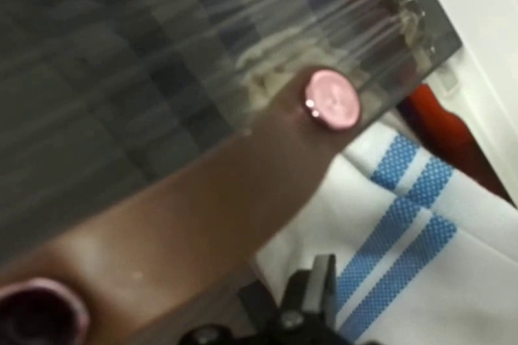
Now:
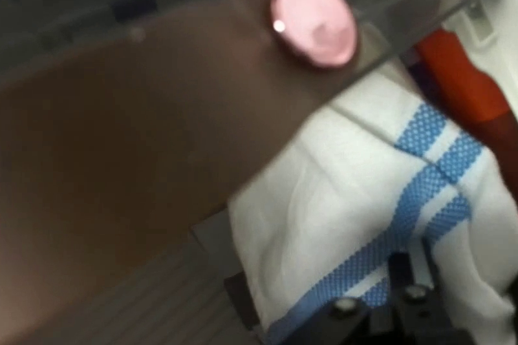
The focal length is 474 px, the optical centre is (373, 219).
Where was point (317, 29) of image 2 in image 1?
[334, 105]
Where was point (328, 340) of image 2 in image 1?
on the gripper
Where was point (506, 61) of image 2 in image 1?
[468, 103]
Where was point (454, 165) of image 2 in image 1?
[428, 187]
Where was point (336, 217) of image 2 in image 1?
[339, 231]
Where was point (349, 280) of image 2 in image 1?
[351, 283]
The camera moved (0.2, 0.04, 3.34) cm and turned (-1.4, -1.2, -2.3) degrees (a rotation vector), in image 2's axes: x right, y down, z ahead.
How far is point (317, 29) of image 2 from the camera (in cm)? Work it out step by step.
Same point in image 1: (334, 105)
Lens distortion: small
Without the rotation = (334, 105) rotated by (1.4, 1.2, 2.3) degrees = (349, 92)
Parallax in y = 92 - 29 = 63 px
Pixels from centre = 92 - 219 = -127 px
Depth = (focal length · move down - pixels from centre · move ahead) / parallax = (474 · 0.04 - (-127) · 3.34) / 63 = (18.96 - (-424.18)) / 63 = 443.14 / 63 = 7.0 cm
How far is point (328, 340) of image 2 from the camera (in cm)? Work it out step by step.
Same point in image 1: it moves with the camera, so can't triangulate
Estimated depth ≈ 10.5 cm
